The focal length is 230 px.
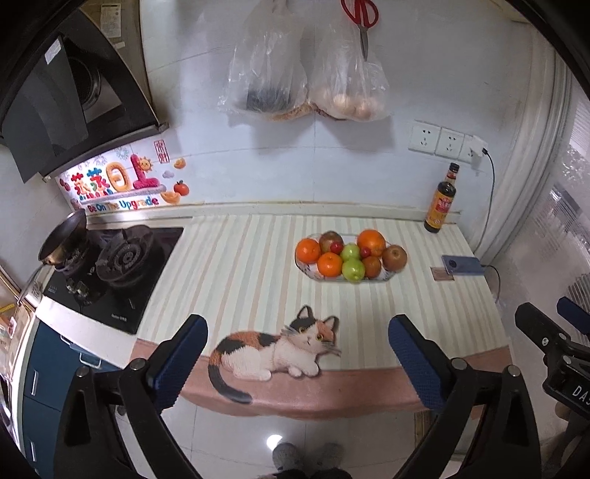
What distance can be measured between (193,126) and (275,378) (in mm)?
658

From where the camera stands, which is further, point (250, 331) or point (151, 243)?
point (151, 243)

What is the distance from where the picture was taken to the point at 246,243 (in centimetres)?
64.9

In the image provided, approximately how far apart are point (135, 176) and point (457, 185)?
3.660 feet

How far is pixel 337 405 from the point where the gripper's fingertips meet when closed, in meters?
0.351

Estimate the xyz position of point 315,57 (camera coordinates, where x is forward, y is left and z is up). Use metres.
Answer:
(0.354, -0.040, 0.415)

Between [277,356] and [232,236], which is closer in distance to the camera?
[277,356]

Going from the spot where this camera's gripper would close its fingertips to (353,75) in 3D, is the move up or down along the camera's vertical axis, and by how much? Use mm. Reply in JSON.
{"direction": "up", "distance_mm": 377}

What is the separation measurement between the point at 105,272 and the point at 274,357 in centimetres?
59.8

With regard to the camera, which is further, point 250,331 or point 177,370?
point 250,331

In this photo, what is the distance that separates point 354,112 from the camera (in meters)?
0.394

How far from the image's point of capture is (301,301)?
516 millimetres

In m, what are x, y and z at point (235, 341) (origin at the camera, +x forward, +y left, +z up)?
(0.449, 0.133, -0.198)

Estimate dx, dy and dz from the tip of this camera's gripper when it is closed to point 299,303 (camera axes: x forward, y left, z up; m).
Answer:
(0.384, -0.005, -0.087)

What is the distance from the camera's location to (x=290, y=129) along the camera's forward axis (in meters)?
0.527

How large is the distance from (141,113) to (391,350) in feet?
2.692

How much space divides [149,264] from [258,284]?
14.51 inches

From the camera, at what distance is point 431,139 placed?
0.495 metres

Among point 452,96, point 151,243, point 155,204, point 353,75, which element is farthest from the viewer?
point 155,204

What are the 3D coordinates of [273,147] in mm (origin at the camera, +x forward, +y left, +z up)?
(571, 63, 281)

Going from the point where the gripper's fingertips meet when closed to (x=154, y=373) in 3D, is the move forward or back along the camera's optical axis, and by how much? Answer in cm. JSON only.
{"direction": "back", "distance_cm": 6.8}

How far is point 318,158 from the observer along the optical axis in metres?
0.591

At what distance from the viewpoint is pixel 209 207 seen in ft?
2.367

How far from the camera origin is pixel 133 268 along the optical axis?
1.807 feet

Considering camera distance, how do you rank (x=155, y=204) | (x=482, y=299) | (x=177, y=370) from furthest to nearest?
(x=155, y=204)
(x=482, y=299)
(x=177, y=370)

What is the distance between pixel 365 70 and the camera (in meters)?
0.331

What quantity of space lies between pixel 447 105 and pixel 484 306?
565 millimetres
